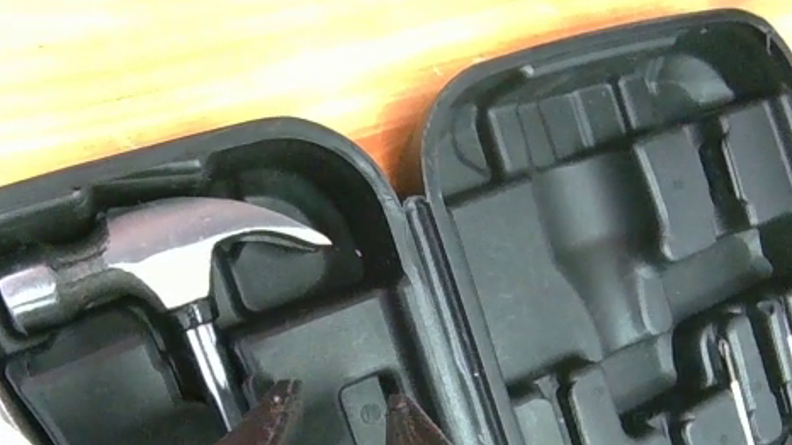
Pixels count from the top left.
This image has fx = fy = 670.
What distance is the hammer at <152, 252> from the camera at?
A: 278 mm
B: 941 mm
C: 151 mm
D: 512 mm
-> C
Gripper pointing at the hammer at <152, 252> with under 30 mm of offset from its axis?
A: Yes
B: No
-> B
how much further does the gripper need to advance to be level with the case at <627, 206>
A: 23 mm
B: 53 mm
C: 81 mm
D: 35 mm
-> C
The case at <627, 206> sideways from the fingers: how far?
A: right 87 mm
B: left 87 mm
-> A
